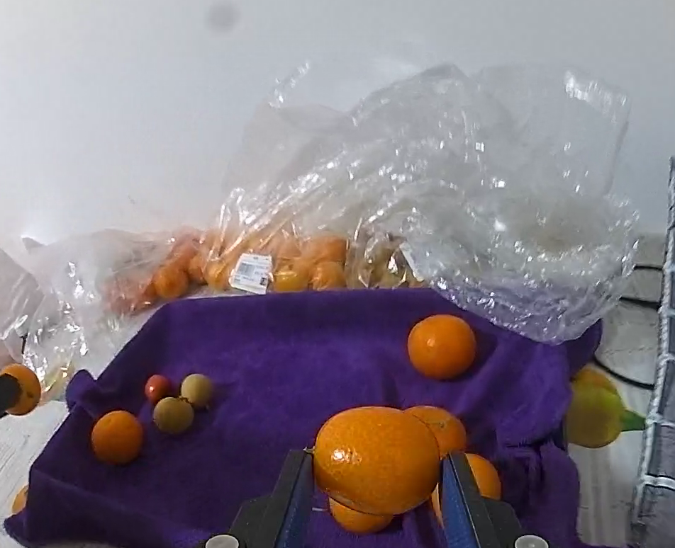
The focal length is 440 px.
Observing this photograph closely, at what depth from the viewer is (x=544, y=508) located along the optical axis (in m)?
0.153

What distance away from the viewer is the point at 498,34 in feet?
1.129

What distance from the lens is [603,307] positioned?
22.0 cm

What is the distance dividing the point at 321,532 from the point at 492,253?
0.218m

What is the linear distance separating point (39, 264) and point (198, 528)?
33.6 cm

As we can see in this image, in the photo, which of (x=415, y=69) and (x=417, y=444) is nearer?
(x=417, y=444)

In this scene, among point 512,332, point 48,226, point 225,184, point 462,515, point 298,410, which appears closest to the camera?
point 462,515

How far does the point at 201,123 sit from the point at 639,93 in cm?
46.8

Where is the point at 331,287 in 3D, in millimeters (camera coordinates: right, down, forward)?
(-5, 12, 393)

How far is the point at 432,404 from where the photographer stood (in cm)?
24.6

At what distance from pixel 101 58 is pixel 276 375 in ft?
1.546

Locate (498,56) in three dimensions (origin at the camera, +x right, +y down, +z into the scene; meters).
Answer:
(0.142, -0.211, 0.356)

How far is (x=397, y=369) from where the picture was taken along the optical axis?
0.283m

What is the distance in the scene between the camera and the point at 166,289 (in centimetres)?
47.7

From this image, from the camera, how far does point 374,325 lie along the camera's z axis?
0.317 m

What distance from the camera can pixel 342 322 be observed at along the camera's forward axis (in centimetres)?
32.8

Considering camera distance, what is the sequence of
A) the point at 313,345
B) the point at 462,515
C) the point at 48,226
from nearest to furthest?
the point at 462,515
the point at 313,345
the point at 48,226

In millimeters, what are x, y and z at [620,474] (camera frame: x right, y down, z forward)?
(148, 100, 175)

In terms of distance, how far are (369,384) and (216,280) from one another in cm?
25.3

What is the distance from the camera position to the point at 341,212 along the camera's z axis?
42.1 cm

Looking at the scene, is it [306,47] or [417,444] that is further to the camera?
[306,47]

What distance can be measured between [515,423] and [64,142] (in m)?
0.673

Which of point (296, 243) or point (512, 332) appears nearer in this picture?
point (512, 332)
